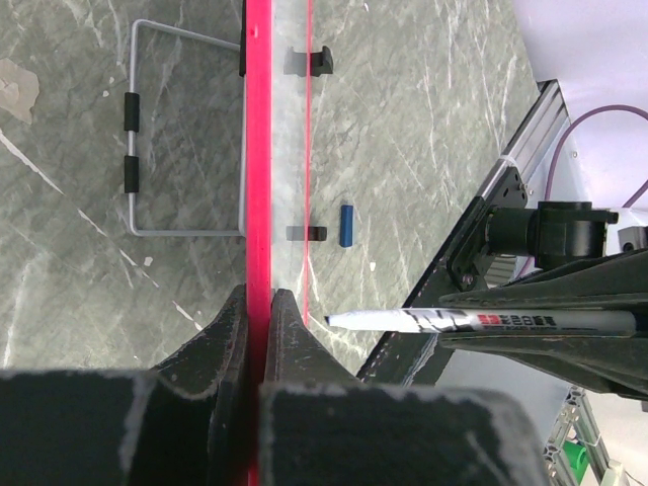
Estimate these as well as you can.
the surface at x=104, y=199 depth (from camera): 0.292 meters
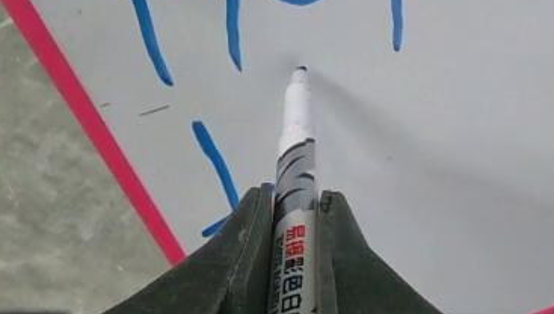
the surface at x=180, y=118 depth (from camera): 0.190 meters
